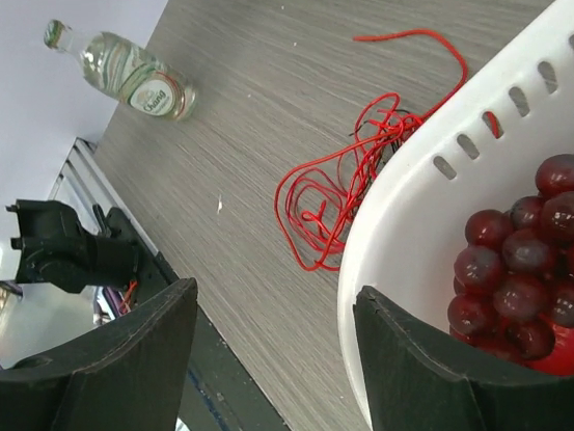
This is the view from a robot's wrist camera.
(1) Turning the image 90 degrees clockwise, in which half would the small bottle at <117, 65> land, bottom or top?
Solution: Top.
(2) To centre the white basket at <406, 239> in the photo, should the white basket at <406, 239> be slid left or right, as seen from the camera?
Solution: Left.
